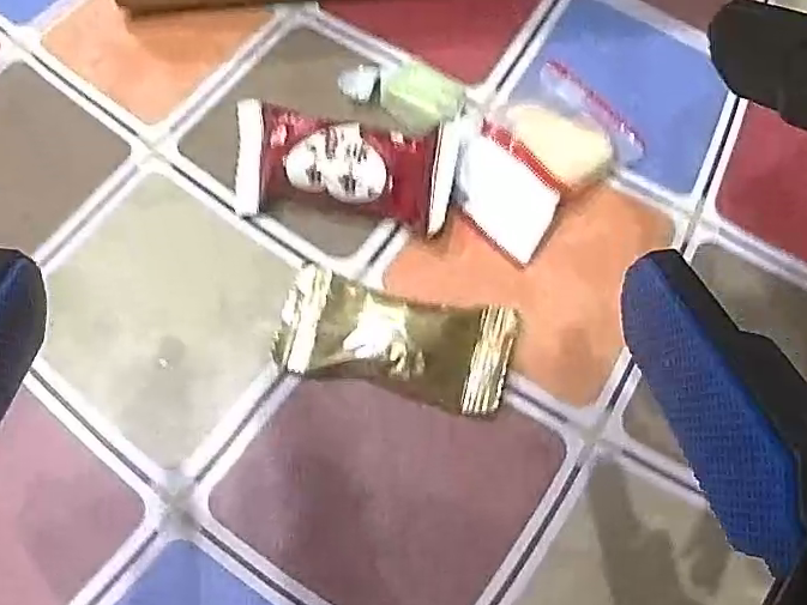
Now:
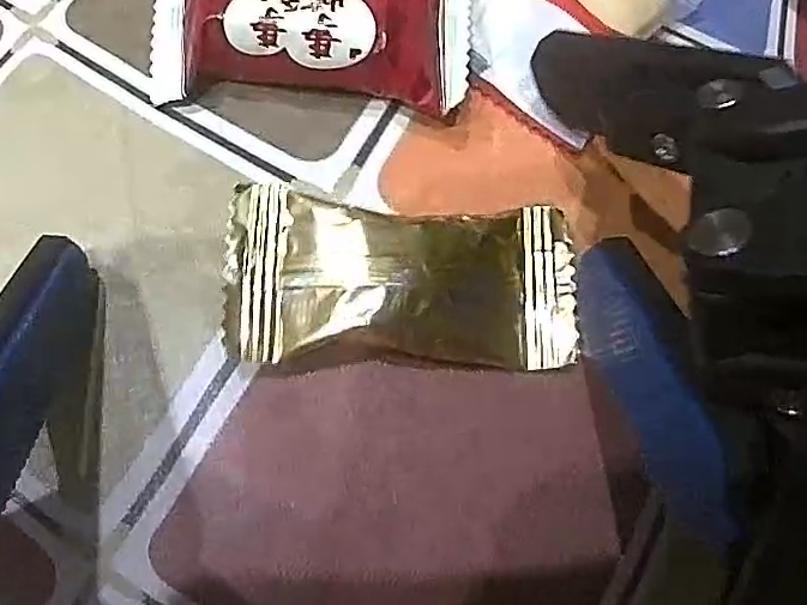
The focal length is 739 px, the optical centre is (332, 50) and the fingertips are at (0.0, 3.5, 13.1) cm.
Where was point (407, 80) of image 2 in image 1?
[405, 212]
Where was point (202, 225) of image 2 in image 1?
[264, 297]
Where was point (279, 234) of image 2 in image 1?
[315, 304]
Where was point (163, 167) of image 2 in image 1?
[241, 256]
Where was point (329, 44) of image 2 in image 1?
[355, 185]
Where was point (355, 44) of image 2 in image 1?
[372, 186]
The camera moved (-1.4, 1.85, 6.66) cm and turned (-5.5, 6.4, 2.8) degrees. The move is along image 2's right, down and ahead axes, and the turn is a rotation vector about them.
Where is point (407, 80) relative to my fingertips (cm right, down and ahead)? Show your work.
In image 1: (405, 212)
Lens distortion: small
Corrected for the turn = (405, 212) rotated by (5.5, -6.4, -2.8) degrees = (328, 137)
Shift in x = 328 - 407 = -79 px
Pixels from centre = 328 - 332 = -4 px
Depth = (focal length * move right - pixels from centre * move ahead) / shift = (739 * (-1.4) - (-4) * 6.66) / (-79) = (-1034.6 - (-26.64)) / (-79) = -1007.96 / (-79) = 12.8 cm
Right of the camera = (x - centre x) * depth / focal length = (407 - 332) * 12.8 / 739 = 1.3 cm
Down from the camera = (y - centre y) * depth / focal length = (80 - 50) * 12.8 / 739 = 0.5 cm
Offset = (right, down, depth) - fingertips = (1.3, 0.5, 12.8) - (0.0, 3.5, 13.1) = (1.3, -3.0, -0.3) cm
If I closed now, would that point be between the fingertips? no
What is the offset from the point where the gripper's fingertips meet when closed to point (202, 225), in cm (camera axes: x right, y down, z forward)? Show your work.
In image 1: (264, 297)
Lens distortion: too large to triangulate
Estimated depth: about 12.7 cm
Right of the camera = (x - centre x) * depth / focal length = (202 - 332) * 12.7 / 739 = -2.2 cm
Down from the camera = (y - centre y) * depth / focal length = (225 - 50) * 12.7 / 739 = 3.0 cm
Offset = (right, down, depth) - fingertips = (-2.2, 3.0, 12.7) - (0.0, 3.5, 13.1) = (-2.2, -0.5, -0.4) cm
If I closed now, would that point be between the fingertips? maybe
